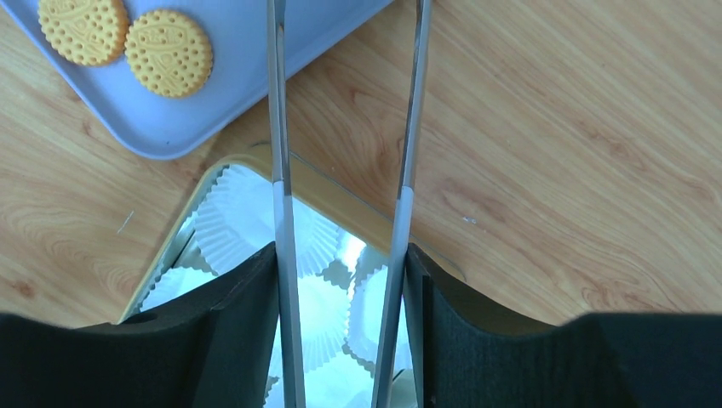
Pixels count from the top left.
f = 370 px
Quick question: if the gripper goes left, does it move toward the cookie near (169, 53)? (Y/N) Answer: Y
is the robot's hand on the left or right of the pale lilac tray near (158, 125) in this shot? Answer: right
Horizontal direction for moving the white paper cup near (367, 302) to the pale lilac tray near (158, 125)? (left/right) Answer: left
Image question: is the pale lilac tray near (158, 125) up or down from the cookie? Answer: down
